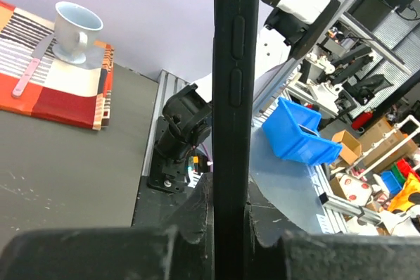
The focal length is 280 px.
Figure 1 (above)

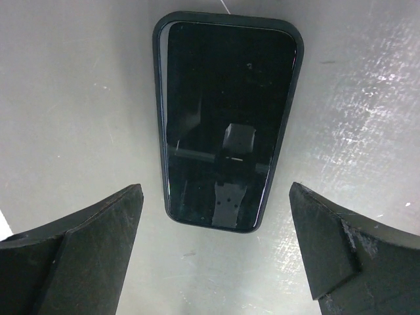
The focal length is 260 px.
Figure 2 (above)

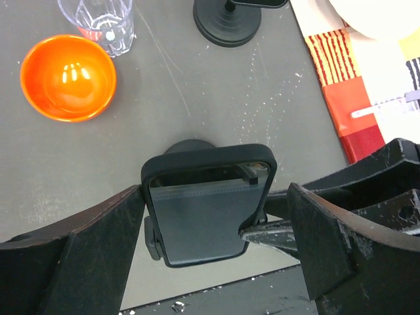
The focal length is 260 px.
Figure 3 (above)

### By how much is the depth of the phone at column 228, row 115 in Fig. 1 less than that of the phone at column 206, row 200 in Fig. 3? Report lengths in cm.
7.4cm.

